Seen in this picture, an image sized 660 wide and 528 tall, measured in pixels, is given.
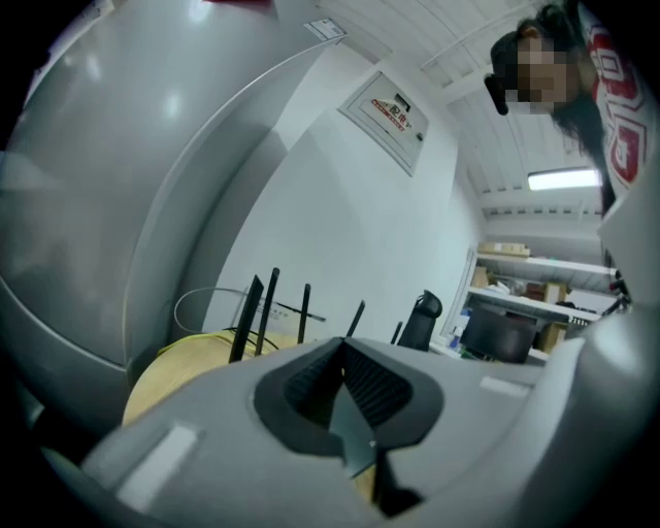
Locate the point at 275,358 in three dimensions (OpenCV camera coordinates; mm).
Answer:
(-31, 53, 74)

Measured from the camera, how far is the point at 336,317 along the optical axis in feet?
1.84

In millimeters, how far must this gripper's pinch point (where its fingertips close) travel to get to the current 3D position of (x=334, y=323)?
485

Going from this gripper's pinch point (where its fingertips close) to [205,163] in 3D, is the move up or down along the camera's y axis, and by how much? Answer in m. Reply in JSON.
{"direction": "up", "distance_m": 0.224}

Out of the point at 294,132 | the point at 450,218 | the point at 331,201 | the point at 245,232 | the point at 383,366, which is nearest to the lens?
the point at 383,366

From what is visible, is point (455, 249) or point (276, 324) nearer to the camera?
point (276, 324)

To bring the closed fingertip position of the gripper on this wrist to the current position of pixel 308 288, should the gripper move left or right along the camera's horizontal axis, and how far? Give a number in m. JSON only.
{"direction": "left", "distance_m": 0.045}

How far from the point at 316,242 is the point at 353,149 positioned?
0.38 metres

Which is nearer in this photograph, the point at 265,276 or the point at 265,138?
the point at 265,276

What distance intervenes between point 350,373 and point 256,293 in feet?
0.33

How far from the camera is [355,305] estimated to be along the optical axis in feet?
1.93

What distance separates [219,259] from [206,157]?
426mm

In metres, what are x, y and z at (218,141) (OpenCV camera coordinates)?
(-0.190, -0.199, 0.183)

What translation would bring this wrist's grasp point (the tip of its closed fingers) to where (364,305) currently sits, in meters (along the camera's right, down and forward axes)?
(0.053, 0.033, 0.185)

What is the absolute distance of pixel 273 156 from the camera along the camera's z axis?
0.55 metres

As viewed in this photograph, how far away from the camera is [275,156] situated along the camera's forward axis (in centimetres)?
55.7

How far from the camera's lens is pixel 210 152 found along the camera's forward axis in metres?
0.19

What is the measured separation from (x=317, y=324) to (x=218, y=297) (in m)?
0.33

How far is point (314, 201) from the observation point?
1.554ft

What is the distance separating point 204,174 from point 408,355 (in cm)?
39.8

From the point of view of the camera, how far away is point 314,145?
1.463ft

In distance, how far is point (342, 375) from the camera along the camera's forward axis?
9.8cm

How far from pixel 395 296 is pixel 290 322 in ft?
1.54

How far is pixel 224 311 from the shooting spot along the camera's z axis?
0.40m

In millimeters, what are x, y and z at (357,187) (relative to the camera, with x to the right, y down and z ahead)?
(87, -270, 527)

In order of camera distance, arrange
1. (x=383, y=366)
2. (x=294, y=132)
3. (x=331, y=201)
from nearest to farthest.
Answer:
(x=383, y=366) → (x=331, y=201) → (x=294, y=132)
